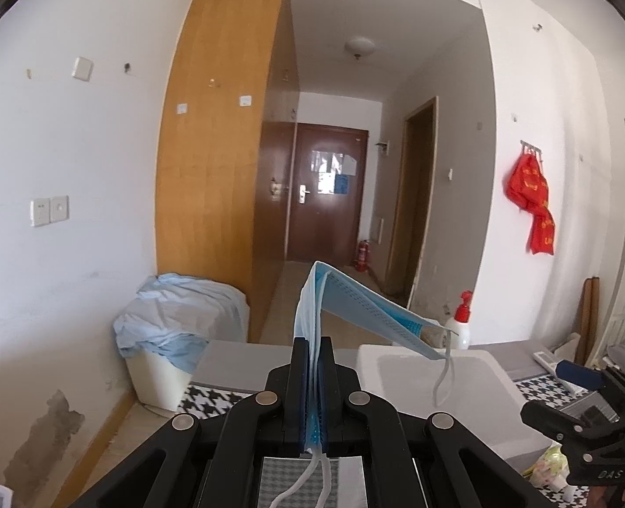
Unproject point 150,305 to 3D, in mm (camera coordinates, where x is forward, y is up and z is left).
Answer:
(1118, -233, 782)

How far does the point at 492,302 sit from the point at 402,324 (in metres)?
1.664

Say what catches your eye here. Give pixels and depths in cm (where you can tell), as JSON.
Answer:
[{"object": "white foam box", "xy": [440, 391]}, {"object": "covered bin", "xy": [178, 321], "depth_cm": 103.0}, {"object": "blue face mask", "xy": [366, 312], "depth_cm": 13.2}]

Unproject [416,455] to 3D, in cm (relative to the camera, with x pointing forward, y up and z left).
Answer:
(5.8, -5.8, -3.1)

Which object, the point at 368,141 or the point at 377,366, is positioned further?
the point at 368,141

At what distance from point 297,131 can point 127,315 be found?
11.146 feet

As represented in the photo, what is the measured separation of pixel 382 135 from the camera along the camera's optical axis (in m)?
3.544

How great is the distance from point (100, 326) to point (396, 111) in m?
3.540

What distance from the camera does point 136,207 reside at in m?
1.134

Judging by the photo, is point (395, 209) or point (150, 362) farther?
point (395, 209)

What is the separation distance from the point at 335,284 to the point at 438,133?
2.280 metres

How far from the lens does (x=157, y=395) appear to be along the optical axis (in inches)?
40.14

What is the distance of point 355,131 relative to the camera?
11.953ft

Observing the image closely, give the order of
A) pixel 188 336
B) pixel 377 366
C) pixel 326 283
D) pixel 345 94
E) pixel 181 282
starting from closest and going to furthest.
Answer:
pixel 326 283 < pixel 377 366 < pixel 188 336 < pixel 181 282 < pixel 345 94

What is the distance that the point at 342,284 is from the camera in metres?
0.125

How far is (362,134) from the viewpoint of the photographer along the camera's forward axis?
3.653 metres

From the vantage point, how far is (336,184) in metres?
3.820

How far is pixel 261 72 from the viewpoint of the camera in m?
1.174
